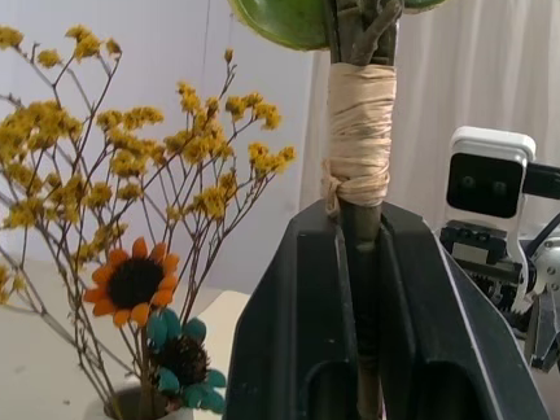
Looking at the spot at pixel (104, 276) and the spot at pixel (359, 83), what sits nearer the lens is the spot at pixel (359, 83).
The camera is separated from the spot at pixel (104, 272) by 0.217 metres.
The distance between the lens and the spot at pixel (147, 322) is 0.224 metres.
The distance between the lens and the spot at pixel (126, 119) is 0.237 metres.
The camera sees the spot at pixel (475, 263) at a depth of 0.275 metres.
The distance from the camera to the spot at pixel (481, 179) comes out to 0.278 metres.
